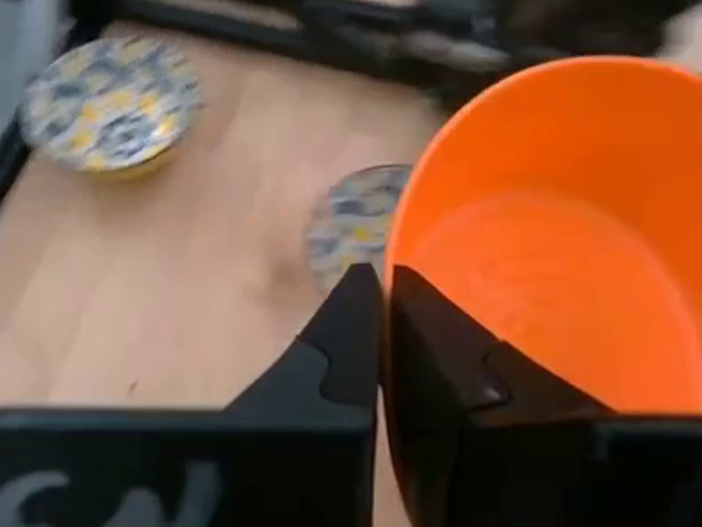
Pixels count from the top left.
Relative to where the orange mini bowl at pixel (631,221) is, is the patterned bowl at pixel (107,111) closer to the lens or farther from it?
Farther.

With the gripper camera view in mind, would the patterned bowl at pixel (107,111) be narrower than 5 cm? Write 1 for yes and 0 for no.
0

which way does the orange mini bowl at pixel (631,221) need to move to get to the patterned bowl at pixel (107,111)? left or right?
Left.

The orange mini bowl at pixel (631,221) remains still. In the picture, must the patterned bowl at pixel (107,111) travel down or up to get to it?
Down.

